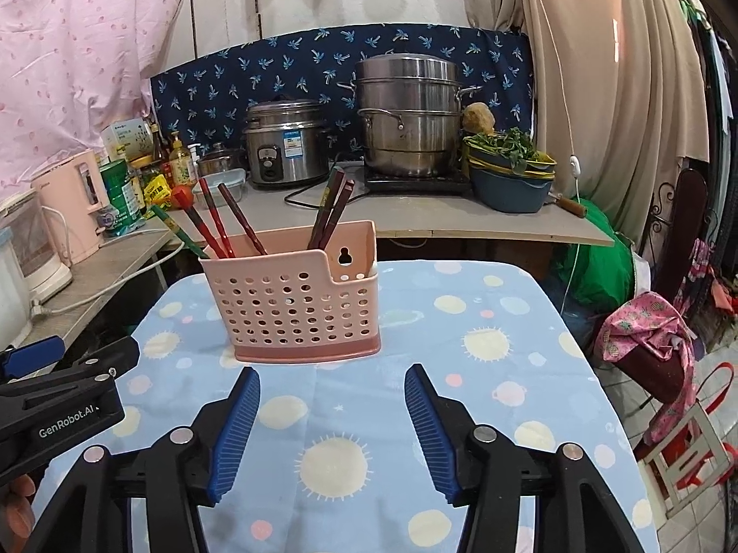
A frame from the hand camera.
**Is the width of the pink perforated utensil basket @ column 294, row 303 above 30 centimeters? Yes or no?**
no

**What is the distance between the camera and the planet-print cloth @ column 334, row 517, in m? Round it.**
0.22

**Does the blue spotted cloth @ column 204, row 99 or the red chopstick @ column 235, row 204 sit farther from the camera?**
blue spotted cloth

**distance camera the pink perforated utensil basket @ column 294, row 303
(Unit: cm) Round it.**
33

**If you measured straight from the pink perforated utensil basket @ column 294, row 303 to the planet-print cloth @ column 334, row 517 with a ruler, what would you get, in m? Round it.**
0.21

